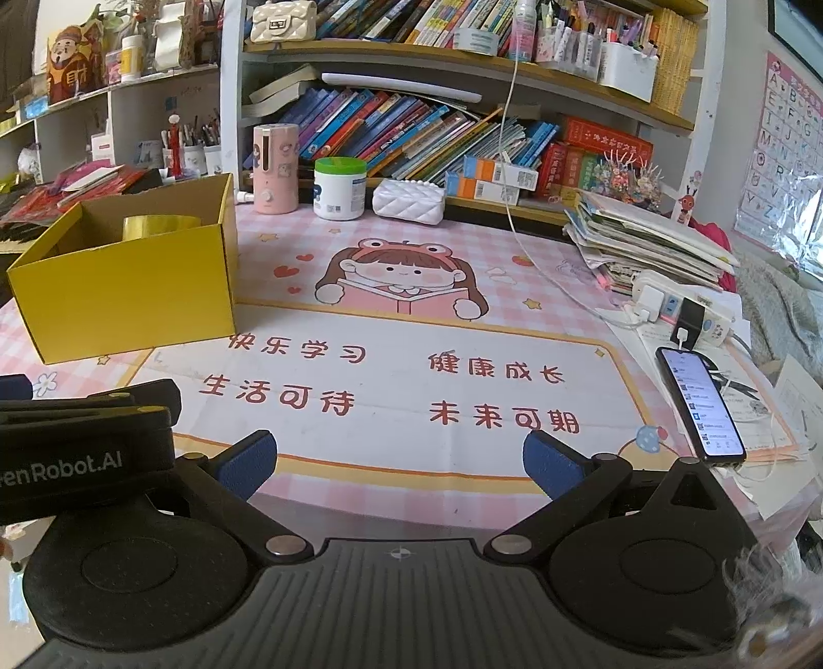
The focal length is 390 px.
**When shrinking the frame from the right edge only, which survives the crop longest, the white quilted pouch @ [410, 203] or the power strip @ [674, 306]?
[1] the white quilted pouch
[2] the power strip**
[1]

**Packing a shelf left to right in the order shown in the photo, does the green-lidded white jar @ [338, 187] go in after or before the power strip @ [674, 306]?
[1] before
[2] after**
[1]

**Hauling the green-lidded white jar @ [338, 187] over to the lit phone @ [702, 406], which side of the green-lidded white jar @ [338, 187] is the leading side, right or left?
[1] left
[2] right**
[2]

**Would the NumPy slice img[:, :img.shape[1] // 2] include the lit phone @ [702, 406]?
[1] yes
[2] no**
[2]

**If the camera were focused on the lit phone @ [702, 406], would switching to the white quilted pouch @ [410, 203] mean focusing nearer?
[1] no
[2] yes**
[1]

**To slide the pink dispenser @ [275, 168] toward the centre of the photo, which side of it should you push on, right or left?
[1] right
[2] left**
[2]

